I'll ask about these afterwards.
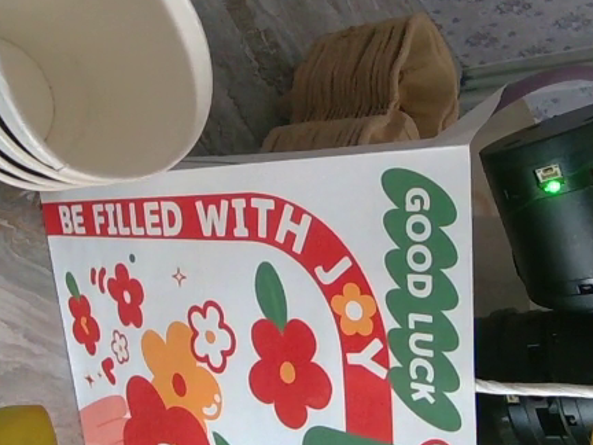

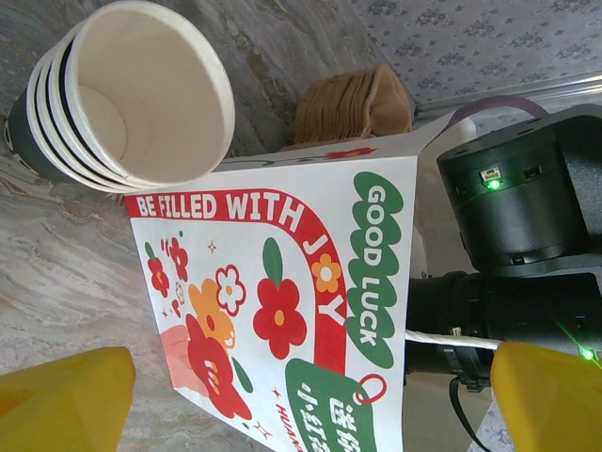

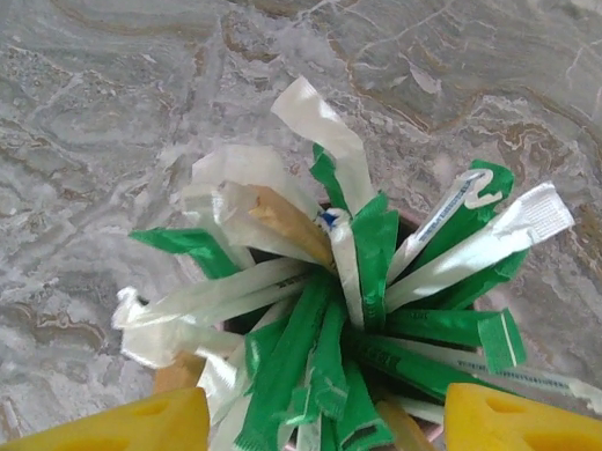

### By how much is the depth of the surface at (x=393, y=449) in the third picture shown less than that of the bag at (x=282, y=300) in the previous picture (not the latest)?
5.1 cm

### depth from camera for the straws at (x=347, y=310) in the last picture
about 19.8 cm

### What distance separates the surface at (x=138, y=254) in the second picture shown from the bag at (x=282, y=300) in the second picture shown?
about 17.9 cm

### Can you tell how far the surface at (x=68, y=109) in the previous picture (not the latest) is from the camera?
about 16.3 cm

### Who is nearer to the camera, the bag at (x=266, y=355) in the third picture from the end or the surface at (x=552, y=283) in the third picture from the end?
the surface at (x=552, y=283) in the third picture from the end

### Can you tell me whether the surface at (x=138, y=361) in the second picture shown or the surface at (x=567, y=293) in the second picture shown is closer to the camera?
the surface at (x=567, y=293) in the second picture shown

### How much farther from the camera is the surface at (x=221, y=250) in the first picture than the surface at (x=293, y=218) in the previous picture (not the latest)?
3.4 cm

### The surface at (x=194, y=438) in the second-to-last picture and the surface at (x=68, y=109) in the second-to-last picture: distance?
about 35.7 cm

